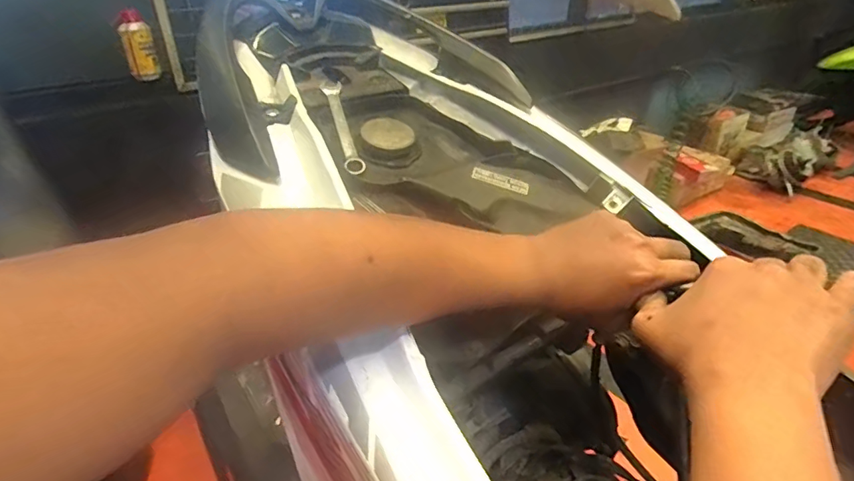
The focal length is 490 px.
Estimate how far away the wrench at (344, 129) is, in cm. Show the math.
Edge pixels: (329, 81), (358, 175)
Physical size across the line of sight ≈ 9.7 cm
Apparent size = sqrt((358 - 329)^2 + (175 - 81)^2) = 98 px
Distance from the camera = focal length * physical size / apparent size = 490 * 9.7 / 98 = 48.5 cm
